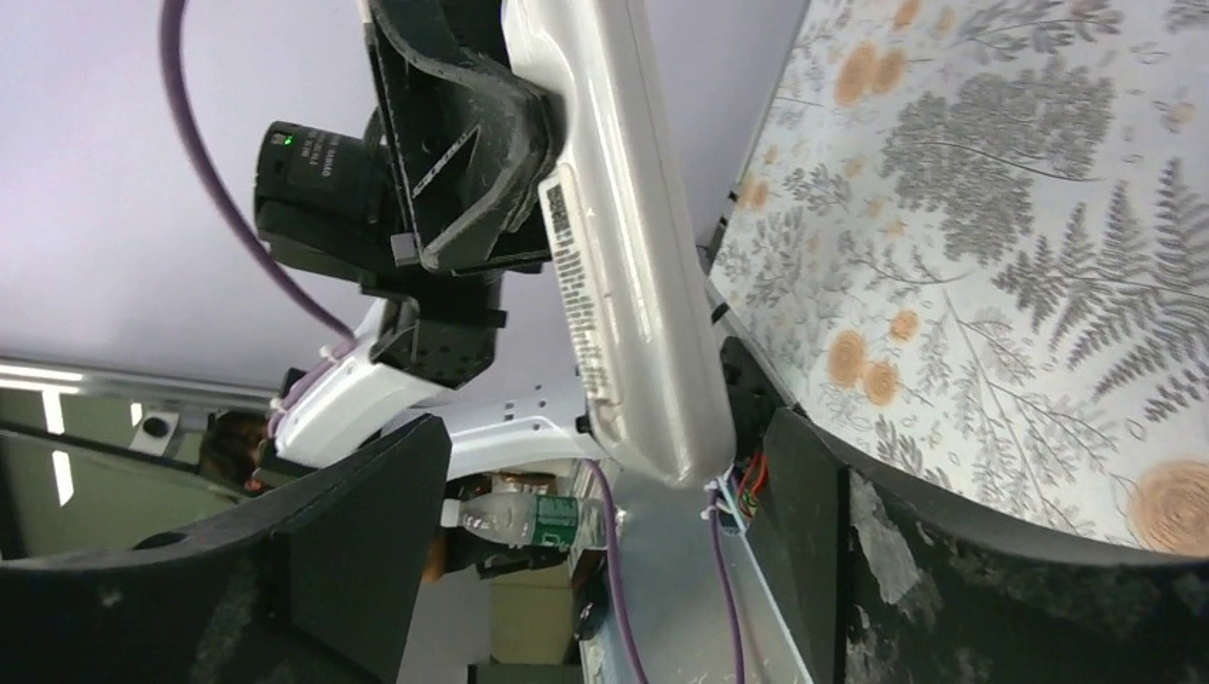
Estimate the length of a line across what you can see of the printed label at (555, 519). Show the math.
True size ≈ 6.1 cm
Edge pixels: (553, 547), (558, 497)
Apparent size = sqrt((558 - 553)^2 + (547 - 497)^2) = 50 px
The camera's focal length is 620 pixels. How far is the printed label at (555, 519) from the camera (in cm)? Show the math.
Depth = focal length * true size / apparent size = 620 * 6.1 / 50 = 75.6 cm
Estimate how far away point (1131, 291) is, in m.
0.254
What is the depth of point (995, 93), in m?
0.335
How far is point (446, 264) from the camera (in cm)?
19.7
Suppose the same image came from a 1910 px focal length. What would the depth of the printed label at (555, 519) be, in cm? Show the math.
Depth = focal length * true size / apparent size = 1910 * 6.1 / 50 = 233.0 cm
